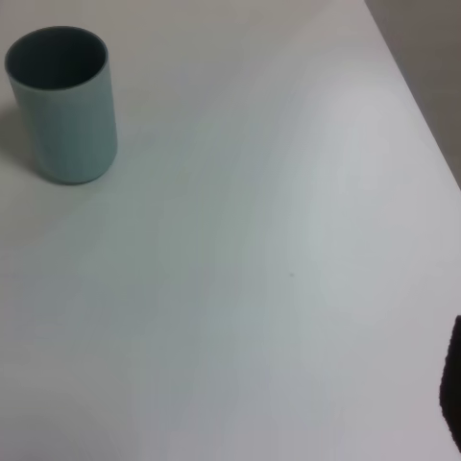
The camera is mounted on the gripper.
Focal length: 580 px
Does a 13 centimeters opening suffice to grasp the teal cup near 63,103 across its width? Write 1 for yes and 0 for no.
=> 1
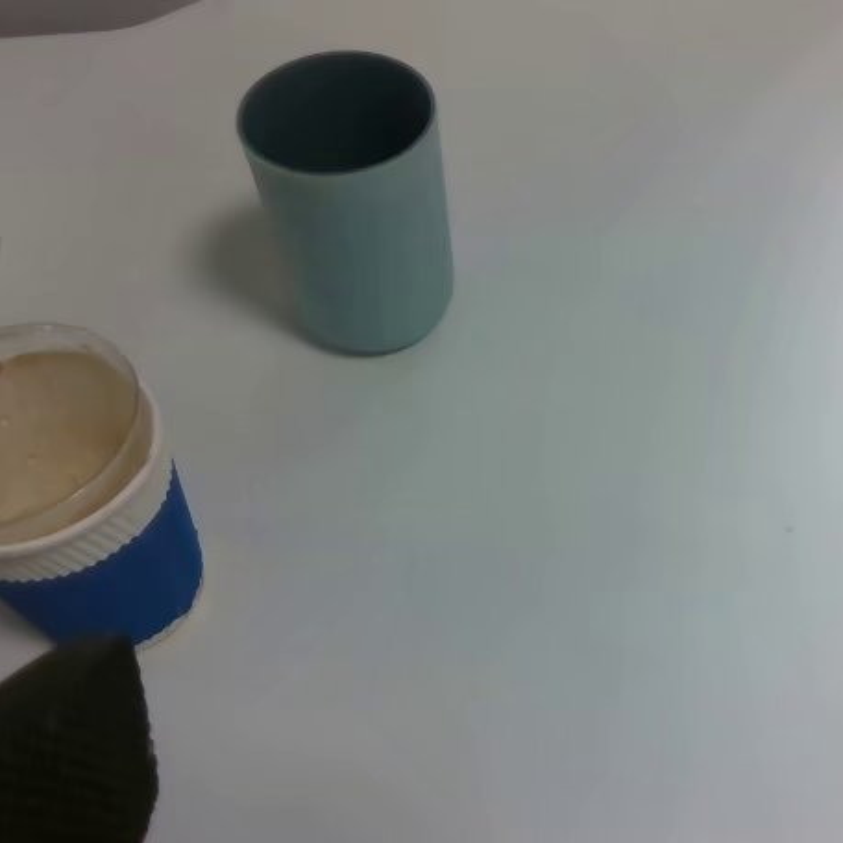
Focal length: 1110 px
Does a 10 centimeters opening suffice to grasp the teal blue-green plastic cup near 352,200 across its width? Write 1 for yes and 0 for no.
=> 1
